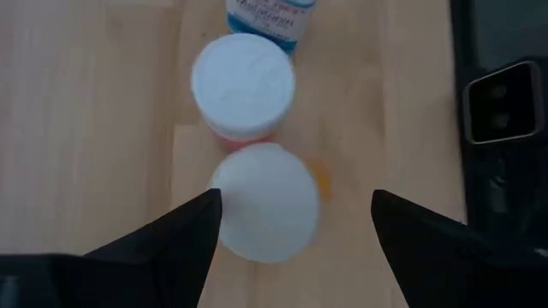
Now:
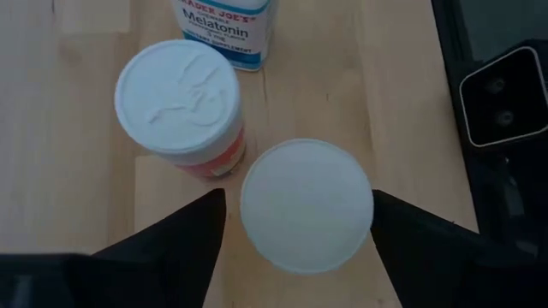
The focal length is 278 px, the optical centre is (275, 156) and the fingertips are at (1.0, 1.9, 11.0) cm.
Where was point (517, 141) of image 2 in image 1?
[509, 141]
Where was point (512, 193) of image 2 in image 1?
[497, 190]
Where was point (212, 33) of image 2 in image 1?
[259, 19]
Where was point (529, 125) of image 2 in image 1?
[521, 128]
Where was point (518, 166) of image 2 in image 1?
[507, 164]
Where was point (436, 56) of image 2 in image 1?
[445, 59]
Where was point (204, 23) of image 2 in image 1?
[254, 10]
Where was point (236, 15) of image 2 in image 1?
[288, 7]
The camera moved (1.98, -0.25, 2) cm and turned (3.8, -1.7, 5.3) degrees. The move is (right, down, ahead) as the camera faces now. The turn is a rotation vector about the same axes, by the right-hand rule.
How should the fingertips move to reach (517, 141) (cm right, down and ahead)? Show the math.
In image 1: (509, 141)
Lens distortion: small
Without the rotation = (509, 141) rotated by (-3.8, 1.7, -5.3) degrees = (521, 137)
Parallax in x = 521 − 517 = 4 px, too small to triangulate
Depth by eye ≈ 13.6 cm
Right of the camera ≈ 12.0 cm
Down from the camera ≈ -0.7 cm
Offset = (right, down, depth) − fingertips = (12.0, -0.7, 13.6) − (1.0, 1.9, 11.0) = (11.0, -2.6, 2.6) cm
Between the fingers? no
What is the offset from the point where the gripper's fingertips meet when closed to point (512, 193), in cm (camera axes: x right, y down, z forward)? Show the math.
In image 1: (497, 190)
Lens distortion: small
Without the rotation = (497, 190) rotated by (-3.8, 1.7, -5.3) degrees = (516, 188)
Parallax in y = 188 − 193 = -5 px, too small to triangulate
Depth by eye ≈ 15.8 cm
Right of the camera ≈ 13.6 cm
Down from the camera ≈ 2.2 cm
Offset = (right, down, depth) − fingertips = (13.6, 2.2, 15.8) − (1.0, 1.9, 11.0) = (12.6, 0.3, 4.8) cm
Between the fingers? no
